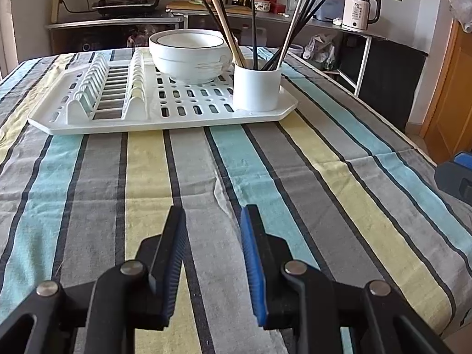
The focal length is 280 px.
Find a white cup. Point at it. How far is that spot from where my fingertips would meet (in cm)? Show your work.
Where the fingertips would meet: pixel (211, 214), depth: about 13.1 cm
White cup: pixel (255, 87), depth: about 37.6 cm
Forward = object depth - fingertip depth = 37.6 - 13.1 = 24.5 cm
Right of the fingertips: about 6.0 cm
Down from the fingertips: about -10.7 cm
Straight-line distance = sqrt(forward^2 + right^2 + down^2) = sqrt(24.5^2 + 6.0^2 + (-10.7)^2) = 27.4 cm
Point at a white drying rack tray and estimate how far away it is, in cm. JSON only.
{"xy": [102, 95], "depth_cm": 42.6}
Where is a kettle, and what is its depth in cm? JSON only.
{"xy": [357, 6], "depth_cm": 122.7}
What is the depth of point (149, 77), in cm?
50.7
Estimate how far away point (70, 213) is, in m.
0.23
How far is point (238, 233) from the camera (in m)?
0.23
